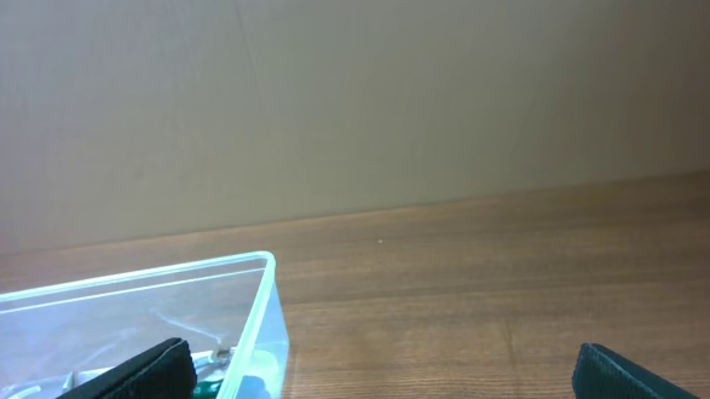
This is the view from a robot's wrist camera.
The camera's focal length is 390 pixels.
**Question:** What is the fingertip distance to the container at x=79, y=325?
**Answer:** Around 15.8 inches

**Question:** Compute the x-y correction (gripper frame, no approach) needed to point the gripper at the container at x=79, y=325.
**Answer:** Left 11.4 inches and down 6.9 inches

